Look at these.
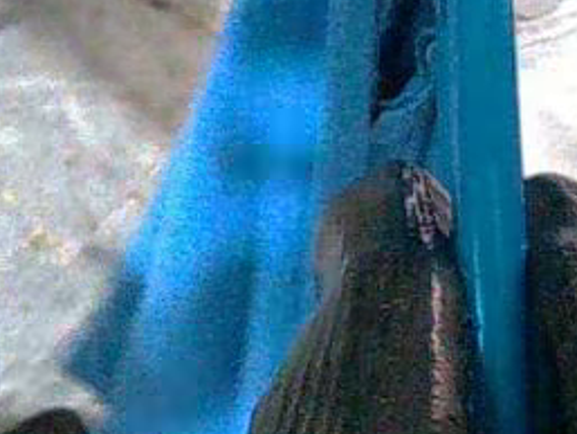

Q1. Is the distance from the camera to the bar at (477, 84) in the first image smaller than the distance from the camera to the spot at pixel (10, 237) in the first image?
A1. yes

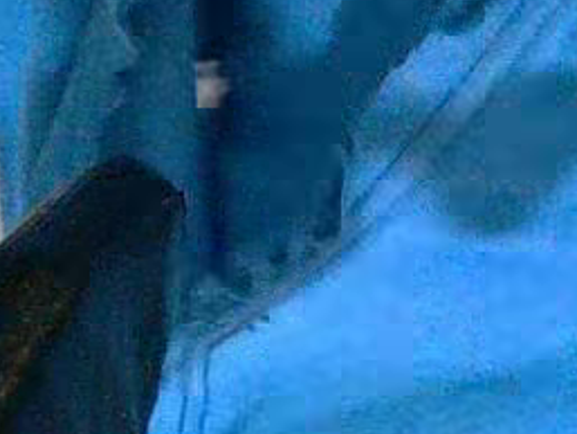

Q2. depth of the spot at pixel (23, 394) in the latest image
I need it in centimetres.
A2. 6.8

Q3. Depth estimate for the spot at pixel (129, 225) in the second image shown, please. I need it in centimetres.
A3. 9.1

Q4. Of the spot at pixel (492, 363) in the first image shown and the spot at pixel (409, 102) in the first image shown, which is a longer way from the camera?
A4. spot at pixel (409, 102) in the first image shown

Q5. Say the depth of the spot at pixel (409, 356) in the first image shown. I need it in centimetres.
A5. 6.5

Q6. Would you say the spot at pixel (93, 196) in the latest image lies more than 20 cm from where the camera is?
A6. no

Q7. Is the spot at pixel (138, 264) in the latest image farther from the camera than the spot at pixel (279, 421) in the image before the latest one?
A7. yes

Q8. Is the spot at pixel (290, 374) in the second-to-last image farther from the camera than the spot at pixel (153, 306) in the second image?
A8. no

